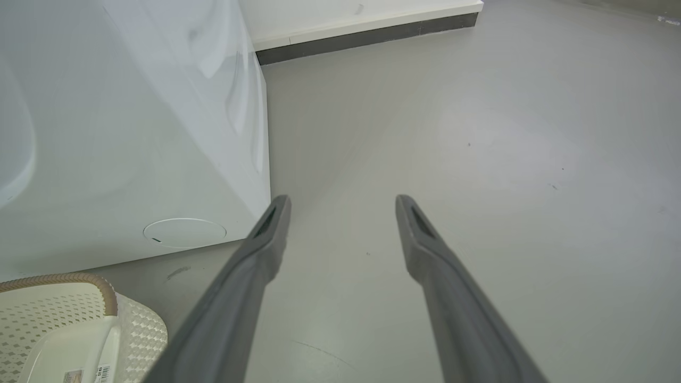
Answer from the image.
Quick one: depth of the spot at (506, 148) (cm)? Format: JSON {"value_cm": 55.0}
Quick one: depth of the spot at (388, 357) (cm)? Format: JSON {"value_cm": 36.4}
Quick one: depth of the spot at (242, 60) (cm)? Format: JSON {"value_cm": 53.2}
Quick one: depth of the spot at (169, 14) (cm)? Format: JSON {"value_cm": 24.9}
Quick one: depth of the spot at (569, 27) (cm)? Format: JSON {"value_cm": 78.1}
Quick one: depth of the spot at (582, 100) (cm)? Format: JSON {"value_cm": 60.7}
